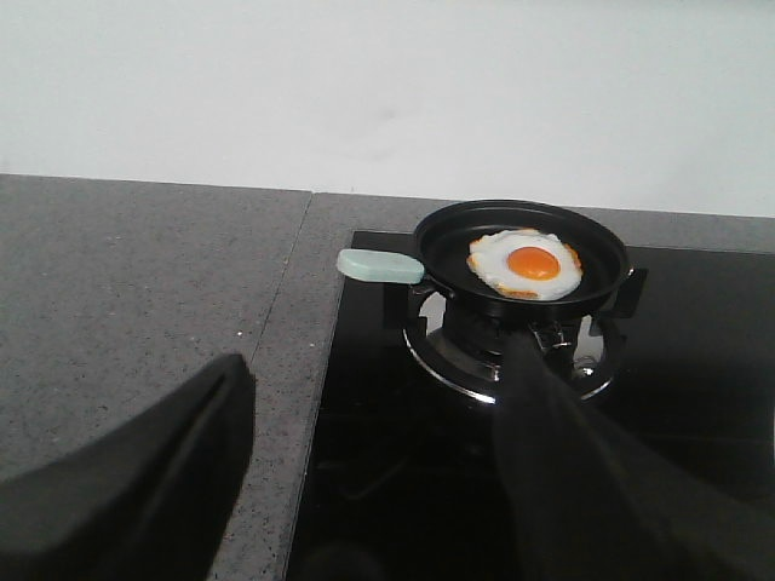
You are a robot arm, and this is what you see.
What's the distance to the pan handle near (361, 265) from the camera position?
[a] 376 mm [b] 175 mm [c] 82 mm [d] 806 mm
[a] 376 mm
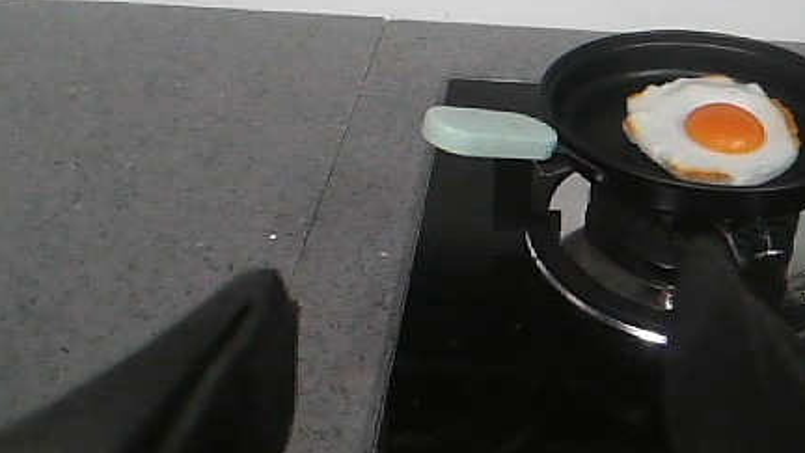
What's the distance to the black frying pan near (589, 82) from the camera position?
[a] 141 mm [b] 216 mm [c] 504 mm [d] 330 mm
[c] 504 mm
